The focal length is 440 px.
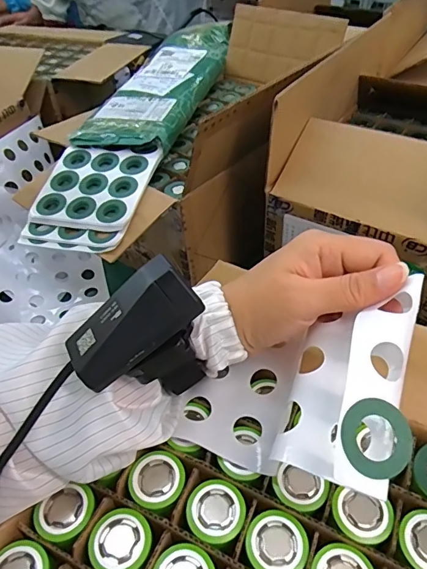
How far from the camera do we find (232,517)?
0.791 ft

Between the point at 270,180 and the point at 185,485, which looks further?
the point at 270,180

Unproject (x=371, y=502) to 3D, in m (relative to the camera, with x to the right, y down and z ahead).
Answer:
(0.088, 0.121, 0.244)

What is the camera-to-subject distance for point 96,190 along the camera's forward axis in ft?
1.538

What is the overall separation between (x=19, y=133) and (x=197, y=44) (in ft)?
1.015

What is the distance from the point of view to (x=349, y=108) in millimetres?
568

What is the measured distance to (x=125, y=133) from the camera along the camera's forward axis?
0.501 meters

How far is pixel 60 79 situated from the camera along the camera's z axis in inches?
28.06

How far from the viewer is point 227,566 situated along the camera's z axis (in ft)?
0.731

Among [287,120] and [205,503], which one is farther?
[287,120]

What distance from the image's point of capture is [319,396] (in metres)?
0.222

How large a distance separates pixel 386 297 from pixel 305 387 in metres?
0.062

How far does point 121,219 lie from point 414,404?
30.4cm

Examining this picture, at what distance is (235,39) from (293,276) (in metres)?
0.556

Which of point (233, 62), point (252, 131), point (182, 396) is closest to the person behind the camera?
point (182, 396)

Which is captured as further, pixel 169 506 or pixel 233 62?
pixel 233 62

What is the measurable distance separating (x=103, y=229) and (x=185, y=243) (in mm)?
98

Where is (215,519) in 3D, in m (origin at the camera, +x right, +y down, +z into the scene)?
(0.001, 0.129, 0.241)

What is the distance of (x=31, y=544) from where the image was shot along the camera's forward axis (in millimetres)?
233

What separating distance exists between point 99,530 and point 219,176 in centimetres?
36.2

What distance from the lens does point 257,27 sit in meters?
0.636

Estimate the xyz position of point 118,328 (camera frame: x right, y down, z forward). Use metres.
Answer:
(-0.046, 0.021, 0.212)

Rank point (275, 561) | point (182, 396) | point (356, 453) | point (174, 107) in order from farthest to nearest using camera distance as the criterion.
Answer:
point (174, 107) > point (182, 396) > point (275, 561) > point (356, 453)
